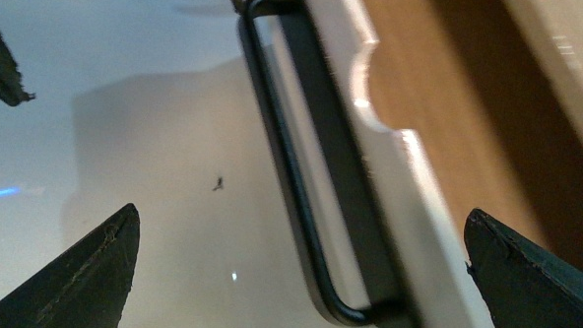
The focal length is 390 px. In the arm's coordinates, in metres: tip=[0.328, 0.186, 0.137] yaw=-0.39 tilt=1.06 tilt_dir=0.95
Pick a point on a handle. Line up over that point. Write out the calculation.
Handle: pixel (292, 177)
Spot straight below the gripper: (159, 296)
Error right in the picture ≈ 0.024 m
Error up in the picture ≈ 0.034 m
Picture right, in the arm's axes = (cos(yaw), sin(yaw)) = (cos(-0.39), sin(-0.39)) = (0.925, -0.380)
Picture up, in the arm's axes = (-sin(yaw), cos(yaw)) = (0.380, 0.925)
Move = error right × picture right + error up × picture up = 0.024 × (0.925, -0.380) + 0.034 × (0.380, 0.925) = (0.035, 0.022) m
New position = tip + move = (0.328, 0.186) + (0.035, 0.022) = (0.363, 0.208) m
Distance to move = √(0.035² + 0.022²) = 0.041 m
Lined up before the move (within 0.02 m)? 0.041 ≥ 0.02, so no
